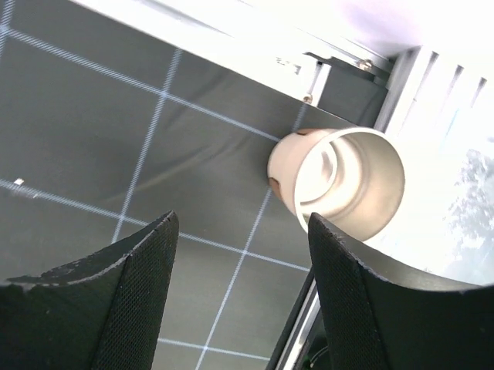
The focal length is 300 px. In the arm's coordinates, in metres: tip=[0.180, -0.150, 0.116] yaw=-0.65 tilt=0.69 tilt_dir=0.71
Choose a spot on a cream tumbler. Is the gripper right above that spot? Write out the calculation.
Cream tumbler: at (340, 181)
Where the gripper would land: (222, 179)
Error right in the picture ≈ 0.101 m
Error up in the picture ≈ -0.002 m
Picture right, in the arm's axes = (cos(yaw), sin(yaw)) = (cos(-0.65), sin(-0.65)) = (0.796, -0.605)
Picture up, in the arm's axes = (-sin(yaw), cos(yaw)) = (0.605, 0.796)
Move = error right × picture right + error up × picture up = 0.101 × (0.796, -0.605) + (-0.002) × (0.605, 0.796) = (0.079, -0.063) m
Target = tip + move = (0.180, -0.150) + (0.079, -0.063) = (0.259, -0.213) m
Length of the move = √(0.079² + (-0.063)²) = 0.101 m
Lined up (within 0.02 m)? 0.101 ≥ 0.02, so no
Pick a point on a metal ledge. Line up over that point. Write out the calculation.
Metal ledge: at (432, 100)
Where the gripper would land: (222, 179)
Error right in the picture ≈ 0.195 m
Error up in the picture ≈ 0.069 m
Picture right, in the arm's axes = (cos(yaw), sin(yaw)) = (cos(-0.65), sin(-0.65)) = (0.796, -0.605)
Picture up, in the arm's axes = (-sin(yaw), cos(yaw)) = (0.605, 0.796)
Move = error right × picture right + error up × picture up = 0.195 × (0.796, -0.605) + 0.069 × (0.605, 0.796) = (0.197, -0.063) m
Target = tip + move = (0.180, -0.150) + (0.197, -0.063) = (0.377, -0.213) m
Length of the move = √(0.197² + (-0.063)²) = 0.207 m
Lined up to begin with (within 0.02 m)? 0.207 ≥ 0.02, so no
